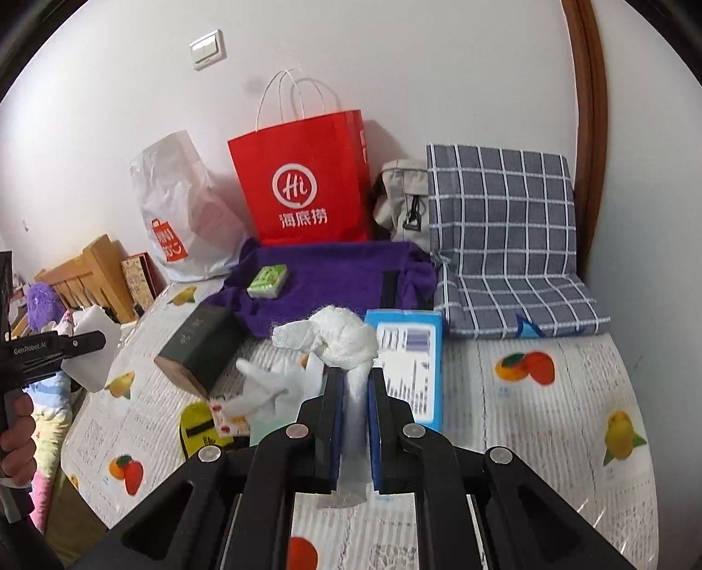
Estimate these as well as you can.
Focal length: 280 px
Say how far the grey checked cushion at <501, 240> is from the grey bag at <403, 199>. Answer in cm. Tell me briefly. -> The distance is about 18.5 centimetres.
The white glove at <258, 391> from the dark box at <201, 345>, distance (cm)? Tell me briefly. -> Just about 10.4 centimetres.
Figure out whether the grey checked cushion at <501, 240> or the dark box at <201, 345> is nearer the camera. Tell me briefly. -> the dark box
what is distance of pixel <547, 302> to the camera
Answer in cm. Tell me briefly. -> About 33.7 centimetres.
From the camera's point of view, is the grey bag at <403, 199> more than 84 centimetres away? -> no
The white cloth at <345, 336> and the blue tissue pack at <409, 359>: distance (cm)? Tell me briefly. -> 16.6 centimetres or so.
